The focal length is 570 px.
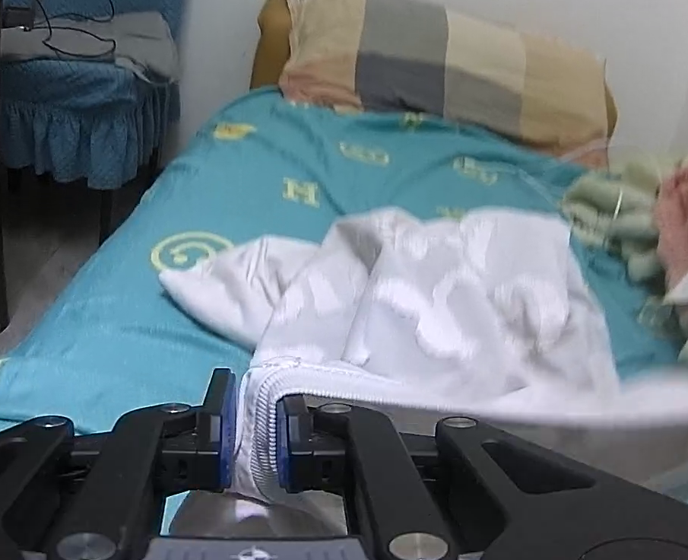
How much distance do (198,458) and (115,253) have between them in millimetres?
425

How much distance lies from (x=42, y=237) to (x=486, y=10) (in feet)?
3.770

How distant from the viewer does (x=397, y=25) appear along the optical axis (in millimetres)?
1032

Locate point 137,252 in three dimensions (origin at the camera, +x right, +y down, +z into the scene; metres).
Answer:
(-0.180, -0.023, 0.473)

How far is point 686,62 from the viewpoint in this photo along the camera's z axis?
1.223 metres

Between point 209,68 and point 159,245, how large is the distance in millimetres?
949

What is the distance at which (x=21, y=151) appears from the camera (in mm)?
950

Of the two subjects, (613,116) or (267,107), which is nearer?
(267,107)

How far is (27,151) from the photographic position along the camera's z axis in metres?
0.951

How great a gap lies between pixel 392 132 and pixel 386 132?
15 millimetres

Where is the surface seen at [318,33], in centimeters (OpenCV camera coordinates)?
(-3.9, -48.3, 104.4)

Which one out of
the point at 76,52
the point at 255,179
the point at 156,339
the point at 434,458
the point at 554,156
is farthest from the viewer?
the point at 554,156

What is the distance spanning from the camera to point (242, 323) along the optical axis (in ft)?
1.232

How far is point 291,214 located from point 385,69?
53.1cm

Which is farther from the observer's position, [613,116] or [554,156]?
[613,116]

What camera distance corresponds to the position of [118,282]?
42.6 centimetres

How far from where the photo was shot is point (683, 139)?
1.302 m

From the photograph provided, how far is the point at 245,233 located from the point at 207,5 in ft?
3.091

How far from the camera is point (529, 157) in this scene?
3.140 feet

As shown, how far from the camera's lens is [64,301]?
0.409 m

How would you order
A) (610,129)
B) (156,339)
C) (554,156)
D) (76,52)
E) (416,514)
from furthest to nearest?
(610,129) > (554,156) > (76,52) > (156,339) > (416,514)

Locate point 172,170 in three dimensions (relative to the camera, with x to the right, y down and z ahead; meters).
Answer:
(-0.208, -0.134, 0.663)
